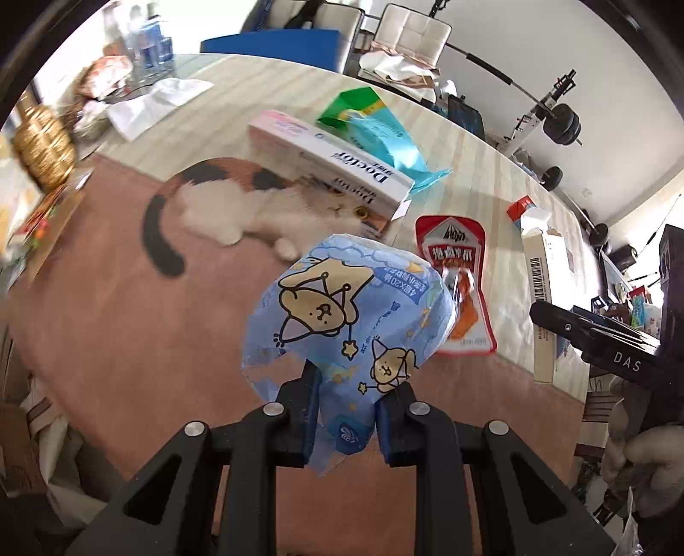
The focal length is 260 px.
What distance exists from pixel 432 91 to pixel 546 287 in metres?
1.424

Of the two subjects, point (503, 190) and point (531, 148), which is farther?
point (531, 148)

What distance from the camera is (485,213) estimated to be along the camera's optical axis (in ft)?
1.119

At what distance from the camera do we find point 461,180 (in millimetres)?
355

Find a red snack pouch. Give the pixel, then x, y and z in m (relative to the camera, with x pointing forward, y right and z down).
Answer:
[458,257], at (0.263, 0.123, -0.036)

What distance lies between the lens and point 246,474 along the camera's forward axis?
0.050 meters

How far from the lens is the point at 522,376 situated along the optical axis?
0.866ft

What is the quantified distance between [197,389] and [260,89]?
1.583ft

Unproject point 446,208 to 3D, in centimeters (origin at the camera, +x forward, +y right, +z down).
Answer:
(32.3, 13.8, -11.1)

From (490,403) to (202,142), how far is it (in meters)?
0.500

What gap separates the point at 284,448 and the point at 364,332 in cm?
5.0

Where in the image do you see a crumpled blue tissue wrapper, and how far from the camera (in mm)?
(342, 308), 99 mm

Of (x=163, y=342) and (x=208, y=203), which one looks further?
(x=208, y=203)

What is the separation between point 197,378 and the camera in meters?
0.198

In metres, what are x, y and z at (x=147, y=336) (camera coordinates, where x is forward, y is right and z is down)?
(0.197, -0.189, 0.044)

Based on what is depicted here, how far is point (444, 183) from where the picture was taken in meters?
0.343

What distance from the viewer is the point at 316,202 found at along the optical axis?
0.282m

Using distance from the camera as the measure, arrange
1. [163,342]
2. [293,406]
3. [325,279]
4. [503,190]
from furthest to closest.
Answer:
[503,190] > [163,342] > [325,279] > [293,406]

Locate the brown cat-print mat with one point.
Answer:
[128, 308]

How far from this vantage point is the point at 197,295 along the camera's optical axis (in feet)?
0.730
